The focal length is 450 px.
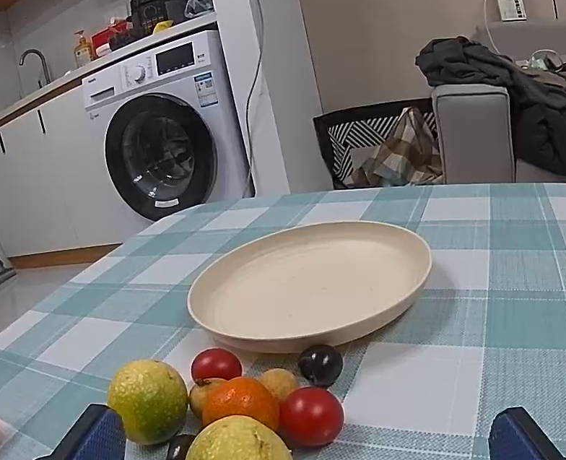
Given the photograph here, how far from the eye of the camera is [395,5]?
1982 mm

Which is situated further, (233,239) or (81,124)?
(81,124)

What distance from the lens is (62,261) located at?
2.42 m

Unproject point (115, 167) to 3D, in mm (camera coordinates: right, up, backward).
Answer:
(-695, 275, -1747)

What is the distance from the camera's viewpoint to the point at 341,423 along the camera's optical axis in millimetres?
206

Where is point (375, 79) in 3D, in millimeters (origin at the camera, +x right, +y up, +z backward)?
(478, 810, -2221)

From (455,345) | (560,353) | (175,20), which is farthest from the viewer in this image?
(175,20)

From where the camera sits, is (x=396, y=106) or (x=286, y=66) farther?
(x=396, y=106)

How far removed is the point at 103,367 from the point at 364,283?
8.85 inches

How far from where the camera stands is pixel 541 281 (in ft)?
1.00

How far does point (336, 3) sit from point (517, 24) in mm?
912

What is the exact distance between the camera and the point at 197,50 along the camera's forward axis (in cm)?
154.4

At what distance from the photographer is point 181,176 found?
1.83m

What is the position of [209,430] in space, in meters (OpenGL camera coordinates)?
(-0.032, -0.084, -0.173)

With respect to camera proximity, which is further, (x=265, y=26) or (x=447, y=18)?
(x=447, y=18)

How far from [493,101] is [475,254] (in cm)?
95.5

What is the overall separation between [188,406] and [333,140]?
232.7 cm

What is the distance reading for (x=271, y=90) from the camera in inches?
65.41

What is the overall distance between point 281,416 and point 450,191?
431mm

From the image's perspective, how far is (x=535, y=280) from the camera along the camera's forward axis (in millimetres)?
311

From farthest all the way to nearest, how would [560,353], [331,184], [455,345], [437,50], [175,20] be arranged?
[331,184]
[175,20]
[437,50]
[455,345]
[560,353]

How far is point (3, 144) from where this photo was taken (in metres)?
2.18

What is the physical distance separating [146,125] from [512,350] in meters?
1.73
